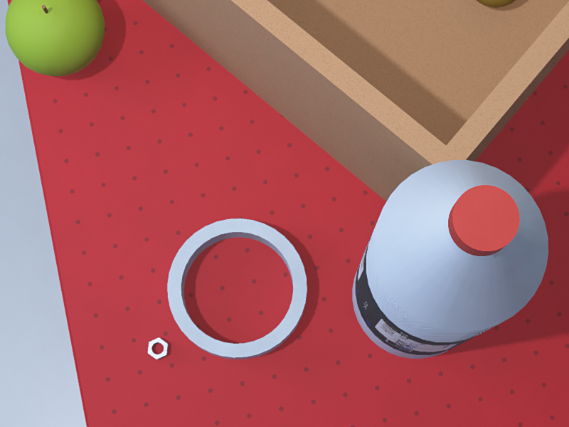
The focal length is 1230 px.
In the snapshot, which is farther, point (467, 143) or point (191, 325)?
point (191, 325)

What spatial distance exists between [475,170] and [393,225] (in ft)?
0.163

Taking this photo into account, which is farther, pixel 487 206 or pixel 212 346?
pixel 212 346

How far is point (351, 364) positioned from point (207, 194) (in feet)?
0.510

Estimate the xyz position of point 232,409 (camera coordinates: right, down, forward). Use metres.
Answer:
(-0.035, 0.134, 0.841)

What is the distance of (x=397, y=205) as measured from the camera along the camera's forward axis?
2.026 feet

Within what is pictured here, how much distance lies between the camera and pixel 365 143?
2.519ft

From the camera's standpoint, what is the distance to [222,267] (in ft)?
2.816

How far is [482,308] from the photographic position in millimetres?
603

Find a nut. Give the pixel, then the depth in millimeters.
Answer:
(155, 342), 843 millimeters

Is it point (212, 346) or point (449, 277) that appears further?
point (212, 346)

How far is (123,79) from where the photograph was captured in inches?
34.74

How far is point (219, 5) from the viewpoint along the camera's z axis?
744mm

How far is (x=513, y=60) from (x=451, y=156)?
0.210 m

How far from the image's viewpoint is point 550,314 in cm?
85.2

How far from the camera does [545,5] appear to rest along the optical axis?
888 millimetres

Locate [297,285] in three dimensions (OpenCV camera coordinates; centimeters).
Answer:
(0.9, 4.8, 83.2)

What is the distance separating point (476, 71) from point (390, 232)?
0.981 feet
